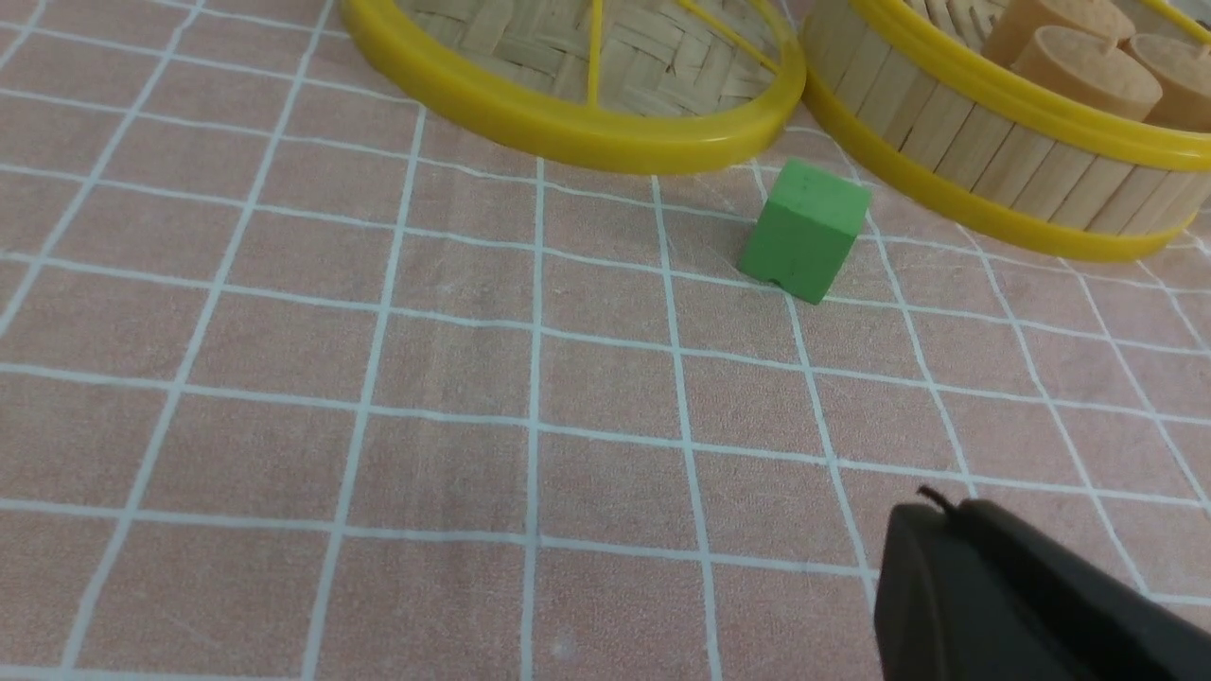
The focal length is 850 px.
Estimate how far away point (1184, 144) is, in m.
0.360
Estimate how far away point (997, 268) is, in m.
0.369
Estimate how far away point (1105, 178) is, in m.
0.367
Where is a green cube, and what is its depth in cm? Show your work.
Location: (804, 232)
Opposite edges: (780, 286), (833, 174)
Apparent size = sqrt((833 - 780)**2 + (286 - 174)**2) = 124 px
Real size ~ 4.7 cm
Depth = focal length * real size / apparent size = 850 * 4.7 / 124 = 32.2 cm
